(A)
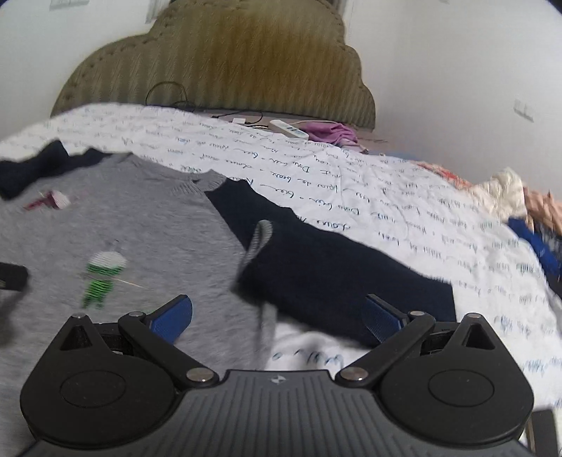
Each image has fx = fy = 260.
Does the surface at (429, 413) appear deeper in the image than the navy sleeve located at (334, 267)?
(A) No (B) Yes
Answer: (A)
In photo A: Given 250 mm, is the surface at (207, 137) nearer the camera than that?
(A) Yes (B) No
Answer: (B)
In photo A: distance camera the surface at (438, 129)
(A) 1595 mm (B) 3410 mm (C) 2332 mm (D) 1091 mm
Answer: (A)
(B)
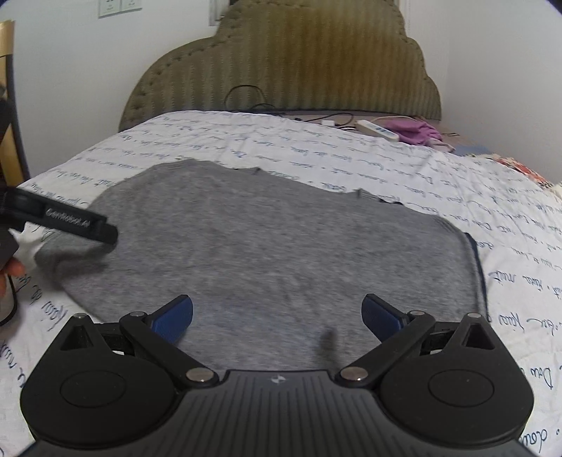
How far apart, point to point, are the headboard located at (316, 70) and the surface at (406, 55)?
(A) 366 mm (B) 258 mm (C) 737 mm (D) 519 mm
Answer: (C)
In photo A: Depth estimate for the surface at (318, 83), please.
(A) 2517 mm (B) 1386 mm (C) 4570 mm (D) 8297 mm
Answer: (B)
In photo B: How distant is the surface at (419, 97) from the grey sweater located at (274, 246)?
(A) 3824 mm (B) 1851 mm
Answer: (B)
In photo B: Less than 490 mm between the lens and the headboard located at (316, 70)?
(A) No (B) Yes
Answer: (A)
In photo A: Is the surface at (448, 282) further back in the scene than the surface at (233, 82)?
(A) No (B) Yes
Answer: (A)
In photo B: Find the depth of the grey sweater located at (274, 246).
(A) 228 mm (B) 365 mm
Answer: (A)
